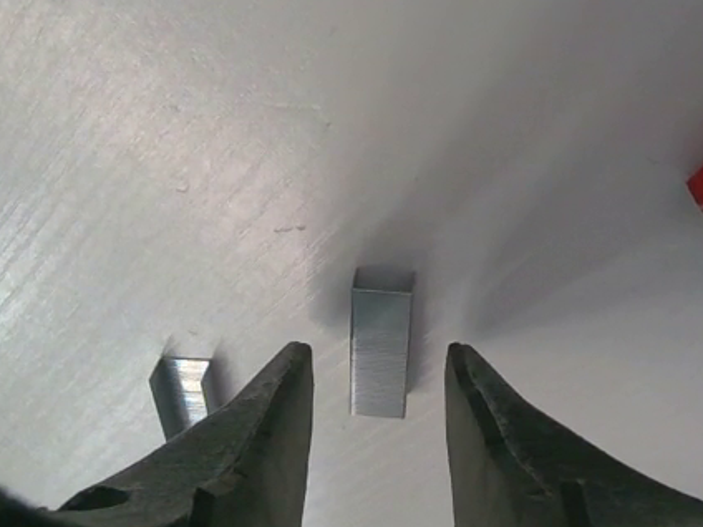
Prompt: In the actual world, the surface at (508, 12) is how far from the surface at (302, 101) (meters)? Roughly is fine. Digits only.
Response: 0.04

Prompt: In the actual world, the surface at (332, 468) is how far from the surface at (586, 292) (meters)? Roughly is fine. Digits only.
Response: 0.08

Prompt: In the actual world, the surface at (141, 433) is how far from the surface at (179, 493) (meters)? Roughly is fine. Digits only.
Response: 0.12

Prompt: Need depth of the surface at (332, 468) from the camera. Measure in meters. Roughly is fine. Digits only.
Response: 0.18

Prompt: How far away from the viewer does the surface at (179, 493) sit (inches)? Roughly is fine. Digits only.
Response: 3

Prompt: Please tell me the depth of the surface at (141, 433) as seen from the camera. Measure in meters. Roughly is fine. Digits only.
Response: 0.18

